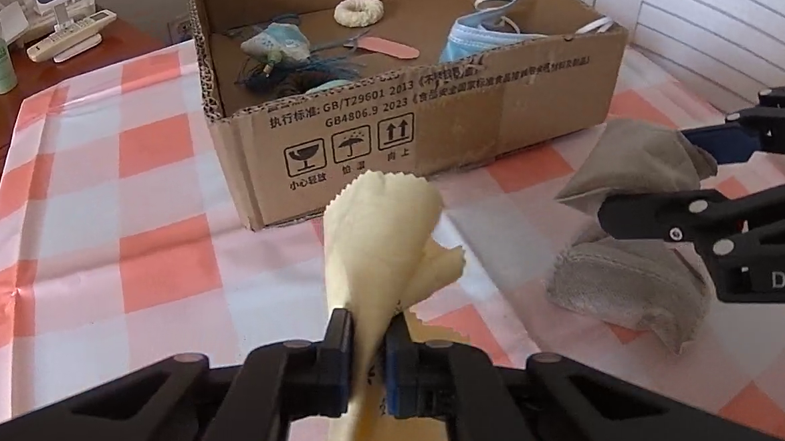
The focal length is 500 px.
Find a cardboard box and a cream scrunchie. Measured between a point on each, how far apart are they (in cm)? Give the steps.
Cardboard box: pixel (421, 117), depth ≈ 25.5 cm
Cream scrunchie: pixel (362, 11), depth ≈ 43.1 cm
Offset in the image plane ≈ 13.4 cm
Depth offset = 43.1 - 25.5 = 17.6 cm
Straight-line distance = sqrt(offset in the image plane^2 + depth offset^2) = sqrt(13.4^2 + 17.6^2) = 22.1 cm
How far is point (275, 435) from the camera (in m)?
0.070
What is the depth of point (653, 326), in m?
0.212
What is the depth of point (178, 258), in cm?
25.8
